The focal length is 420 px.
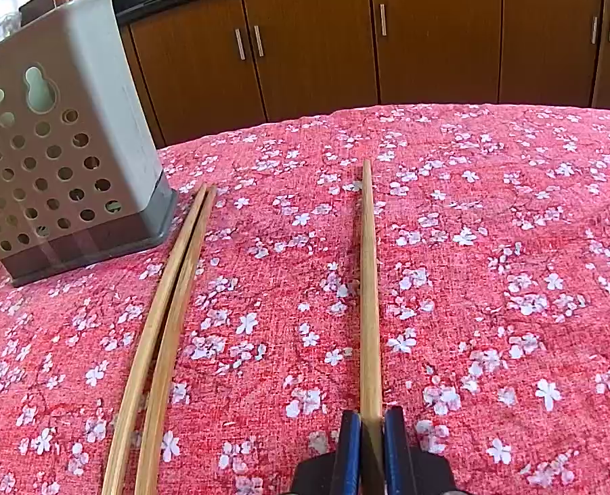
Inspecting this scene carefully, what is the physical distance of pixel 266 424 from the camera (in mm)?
131

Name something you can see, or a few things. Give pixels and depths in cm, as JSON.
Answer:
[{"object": "holder", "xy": [42, 171], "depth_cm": 19.3}]

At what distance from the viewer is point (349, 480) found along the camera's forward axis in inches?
2.98

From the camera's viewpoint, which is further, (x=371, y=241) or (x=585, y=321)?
(x=371, y=241)

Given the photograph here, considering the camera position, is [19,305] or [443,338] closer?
[443,338]

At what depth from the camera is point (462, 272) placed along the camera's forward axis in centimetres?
16.9

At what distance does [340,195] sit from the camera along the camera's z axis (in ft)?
0.759

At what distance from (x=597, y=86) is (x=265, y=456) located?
5.473ft

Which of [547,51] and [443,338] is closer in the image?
[443,338]

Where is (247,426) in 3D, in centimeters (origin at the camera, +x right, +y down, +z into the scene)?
(-2.1, 5.9, 13.1)

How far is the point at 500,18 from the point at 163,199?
4.364ft

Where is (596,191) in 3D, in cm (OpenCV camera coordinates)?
(16.7, -4.1, 20.2)

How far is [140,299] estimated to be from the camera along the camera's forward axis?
194mm

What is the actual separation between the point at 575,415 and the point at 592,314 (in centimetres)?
5.0

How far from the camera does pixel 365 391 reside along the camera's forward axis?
129 millimetres

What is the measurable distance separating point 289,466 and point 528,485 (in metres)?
0.074

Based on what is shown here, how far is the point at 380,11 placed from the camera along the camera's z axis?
1146 mm

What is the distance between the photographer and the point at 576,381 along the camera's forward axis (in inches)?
4.55
